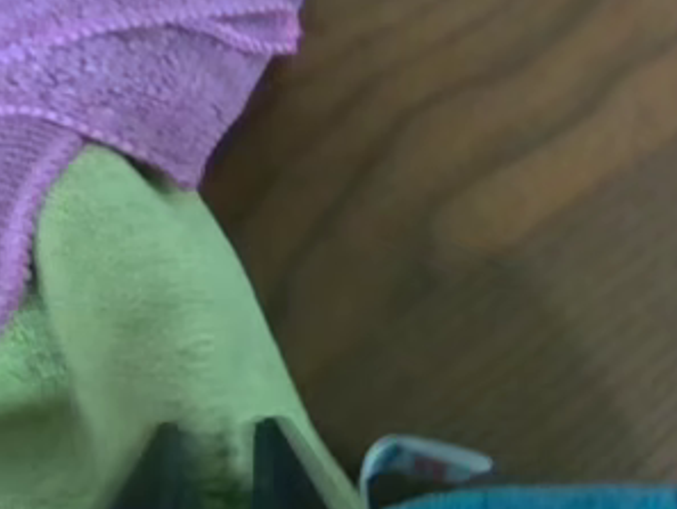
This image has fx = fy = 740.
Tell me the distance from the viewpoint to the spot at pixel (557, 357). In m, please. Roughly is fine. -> 0.19 m
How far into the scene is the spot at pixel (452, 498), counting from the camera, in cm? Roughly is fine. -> 13 cm
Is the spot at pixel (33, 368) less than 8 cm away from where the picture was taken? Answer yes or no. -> No
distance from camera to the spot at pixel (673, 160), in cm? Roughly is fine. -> 20 cm
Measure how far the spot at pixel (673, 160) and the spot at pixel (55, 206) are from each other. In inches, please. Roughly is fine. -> 6 in
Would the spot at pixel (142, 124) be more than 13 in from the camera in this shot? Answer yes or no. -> No
